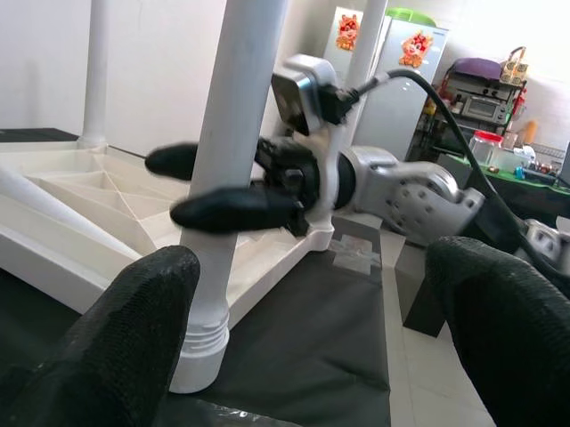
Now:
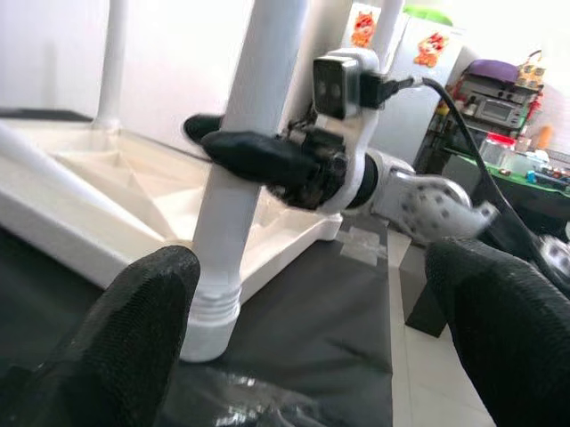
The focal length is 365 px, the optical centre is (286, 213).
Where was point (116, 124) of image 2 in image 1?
[101, 141]
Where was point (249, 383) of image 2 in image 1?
[242, 415]
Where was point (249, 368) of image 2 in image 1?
[241, 399]
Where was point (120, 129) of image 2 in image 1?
[106, 146]
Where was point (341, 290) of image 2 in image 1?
[335, 304]
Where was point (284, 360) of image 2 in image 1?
[278, 385]
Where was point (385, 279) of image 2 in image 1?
[379, 289]
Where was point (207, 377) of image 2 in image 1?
[198, 410]
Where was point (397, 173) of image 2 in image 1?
moved
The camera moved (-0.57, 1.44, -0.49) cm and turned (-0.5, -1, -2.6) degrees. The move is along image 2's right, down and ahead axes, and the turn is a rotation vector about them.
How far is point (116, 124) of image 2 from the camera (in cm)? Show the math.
In image 1: (101, 141)
Lens distortion: small
Corrected for the turn = (101, 141) rotated by (0.5, 1, 2.6) degrees = (112, 130)
Disparity in y = 130 - 124 = 6 px, too small to triangulate
Estimated depth ~ 69.3 cm
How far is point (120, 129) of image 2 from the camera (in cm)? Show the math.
In image 1: (106, 146)
Lens distortion: small
Corrected for the turn = (106, 146) rotated by (0.5, 1, 2.6) degrees = (117, 135)
Disparity in y = 135 - 129 = 6 px, too small to triangulate
Estimated depth ~ 68.0 cm
